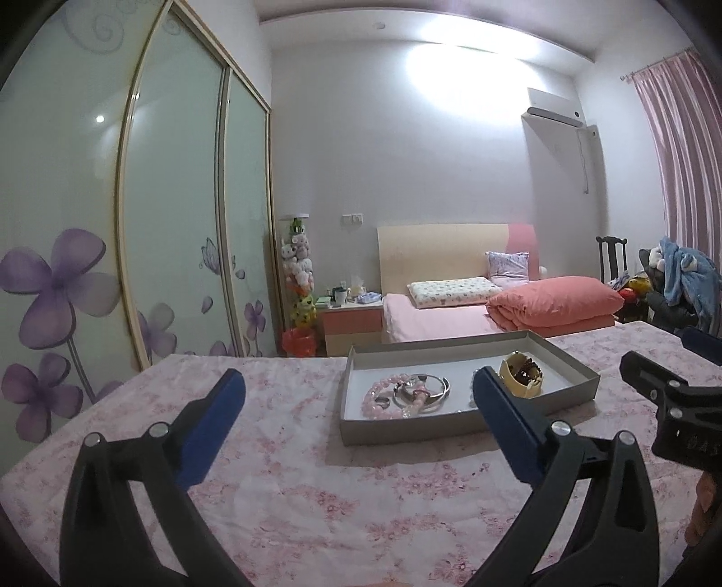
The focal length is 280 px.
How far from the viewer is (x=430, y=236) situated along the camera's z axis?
2.182m

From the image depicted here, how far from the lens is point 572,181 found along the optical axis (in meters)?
2.081

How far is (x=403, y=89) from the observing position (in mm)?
2007

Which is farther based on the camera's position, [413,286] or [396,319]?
[413,286]

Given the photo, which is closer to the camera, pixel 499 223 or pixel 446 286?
pixel 446 286

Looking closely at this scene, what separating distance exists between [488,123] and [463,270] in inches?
56.90

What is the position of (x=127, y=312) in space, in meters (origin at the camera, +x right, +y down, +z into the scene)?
(-0.756, 0.059, 0.661)

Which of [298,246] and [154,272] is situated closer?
[154,272]

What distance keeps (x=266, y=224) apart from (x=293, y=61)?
1.740 meters

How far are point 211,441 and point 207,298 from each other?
4.625ft

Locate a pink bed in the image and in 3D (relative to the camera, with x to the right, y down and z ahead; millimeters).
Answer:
(451,316), at (549, 134, 1616)

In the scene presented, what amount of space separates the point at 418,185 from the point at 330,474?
7.511 feet

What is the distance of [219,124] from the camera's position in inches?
50.01

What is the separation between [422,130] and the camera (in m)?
2.078

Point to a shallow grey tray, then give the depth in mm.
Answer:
[568, 398], 239 mm

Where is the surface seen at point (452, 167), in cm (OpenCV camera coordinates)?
(79.5, -109.9, 212.8)

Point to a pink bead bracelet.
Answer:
[376, 398]

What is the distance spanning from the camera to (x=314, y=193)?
7.225 ft

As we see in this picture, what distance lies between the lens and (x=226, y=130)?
1302mm

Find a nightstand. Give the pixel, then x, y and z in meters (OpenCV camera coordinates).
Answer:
[352,323], at (-0.056, 0.210, 2.016)

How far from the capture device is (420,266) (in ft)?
7.254
